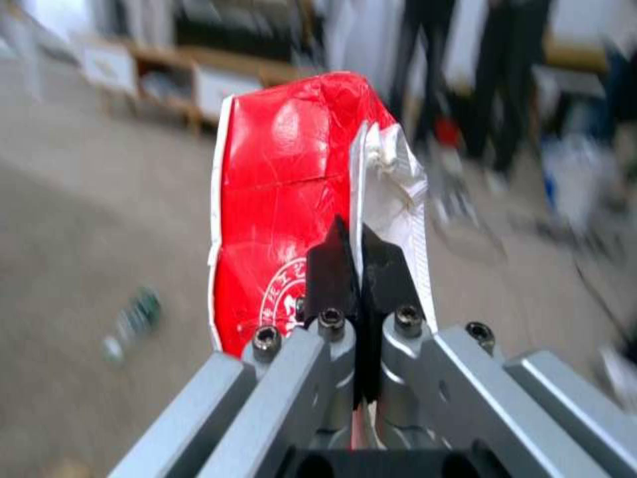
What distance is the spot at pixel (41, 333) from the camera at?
Approximately 30.8in.

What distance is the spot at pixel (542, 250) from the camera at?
Approximately 60.3in.

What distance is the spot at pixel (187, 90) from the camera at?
Approximately 84.0in.

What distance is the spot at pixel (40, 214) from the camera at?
Approximately 47.6in.

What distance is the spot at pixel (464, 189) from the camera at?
Approximately 80.9in.

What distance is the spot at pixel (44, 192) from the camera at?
Approximately 53.2in.

